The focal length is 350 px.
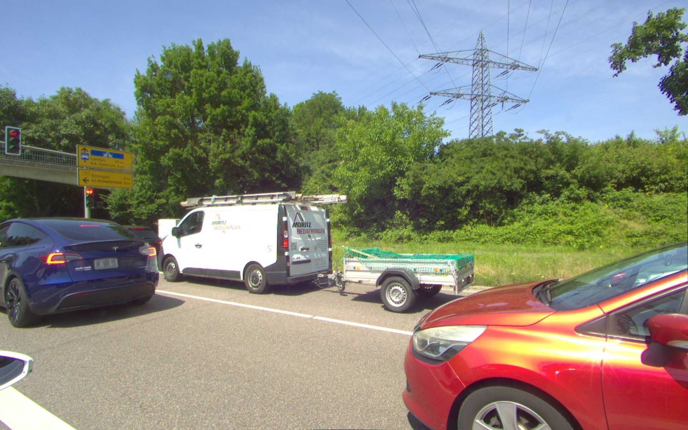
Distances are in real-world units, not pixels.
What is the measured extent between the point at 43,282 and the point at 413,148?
1622 cm

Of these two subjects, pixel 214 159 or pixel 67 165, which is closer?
pixel 214 159

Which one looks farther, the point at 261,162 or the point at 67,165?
the point at 67,165

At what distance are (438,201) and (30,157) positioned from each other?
35153 mm

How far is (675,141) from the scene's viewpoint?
19440 millimetres

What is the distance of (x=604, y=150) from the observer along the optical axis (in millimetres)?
20478

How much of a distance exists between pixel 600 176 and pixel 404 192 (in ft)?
31.0

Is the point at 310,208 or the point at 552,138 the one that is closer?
the point at 310,208

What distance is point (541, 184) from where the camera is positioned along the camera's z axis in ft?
61.4

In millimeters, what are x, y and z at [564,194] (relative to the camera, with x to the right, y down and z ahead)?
(10964, -1322, 17511)

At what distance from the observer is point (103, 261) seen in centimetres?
539

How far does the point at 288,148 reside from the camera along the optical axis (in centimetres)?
2638

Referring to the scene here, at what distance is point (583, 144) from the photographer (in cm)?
1745

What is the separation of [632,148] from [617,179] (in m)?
3.30

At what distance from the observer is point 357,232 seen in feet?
70.8

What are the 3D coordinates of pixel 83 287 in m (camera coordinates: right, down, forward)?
(-3.82, 0.92, 5.15)

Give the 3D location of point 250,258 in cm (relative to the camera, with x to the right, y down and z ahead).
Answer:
(-206, 79, 771)

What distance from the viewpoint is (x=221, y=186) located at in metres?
23.7

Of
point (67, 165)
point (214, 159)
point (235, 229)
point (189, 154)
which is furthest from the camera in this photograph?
point (67, 165)

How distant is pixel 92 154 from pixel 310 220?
1971 cm

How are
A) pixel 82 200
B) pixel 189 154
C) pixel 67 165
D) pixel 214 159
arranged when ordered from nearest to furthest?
pixel 214 159, pixel 189 154, pixel 67 165, pixel 82 200

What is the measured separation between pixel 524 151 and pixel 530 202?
269 cm

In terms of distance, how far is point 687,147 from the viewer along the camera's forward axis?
1884 cm
